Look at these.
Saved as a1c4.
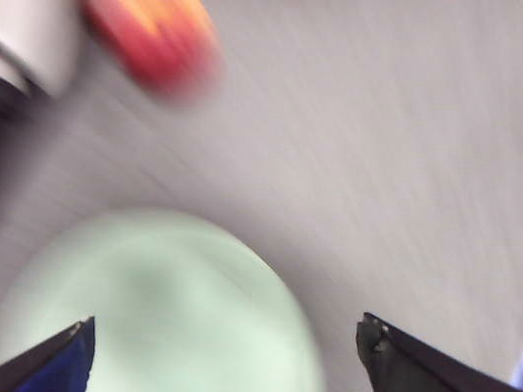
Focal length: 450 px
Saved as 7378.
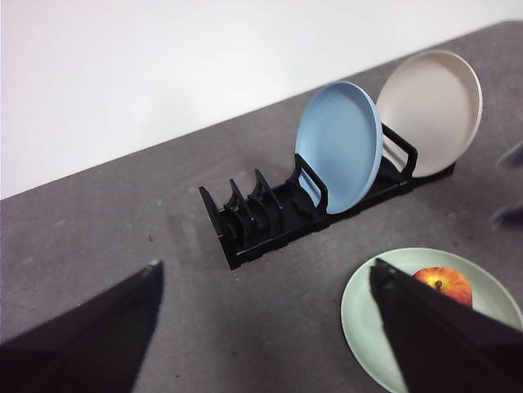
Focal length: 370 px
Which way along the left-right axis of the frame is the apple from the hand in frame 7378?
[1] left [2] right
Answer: 2
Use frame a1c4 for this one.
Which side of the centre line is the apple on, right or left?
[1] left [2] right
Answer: 1
